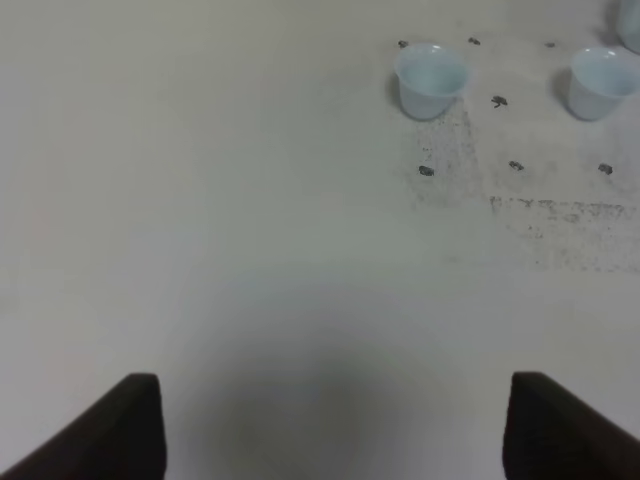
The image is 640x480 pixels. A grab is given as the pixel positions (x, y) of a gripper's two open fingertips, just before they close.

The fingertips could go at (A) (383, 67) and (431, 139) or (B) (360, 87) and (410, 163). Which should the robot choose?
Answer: A

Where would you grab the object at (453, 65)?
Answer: [[376, 81], [475, 105]]

